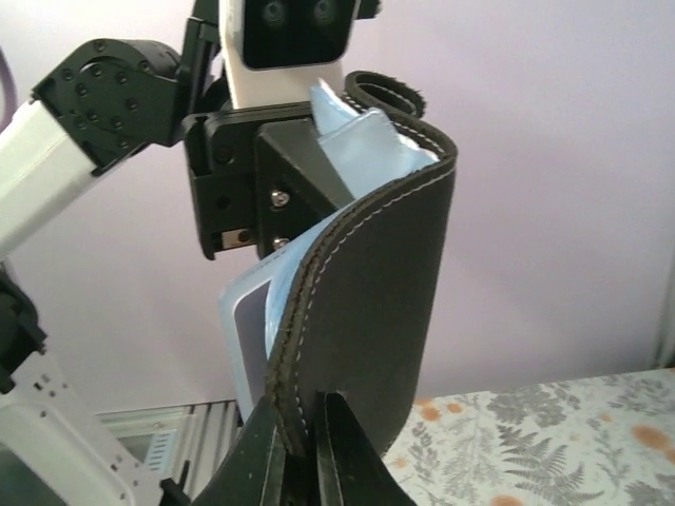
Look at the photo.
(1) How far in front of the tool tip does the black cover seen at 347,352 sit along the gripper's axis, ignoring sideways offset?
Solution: About 5 mm.
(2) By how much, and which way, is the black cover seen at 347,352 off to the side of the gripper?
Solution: 8 mm right.
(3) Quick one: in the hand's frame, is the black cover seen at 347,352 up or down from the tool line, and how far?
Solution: 13 mm up.
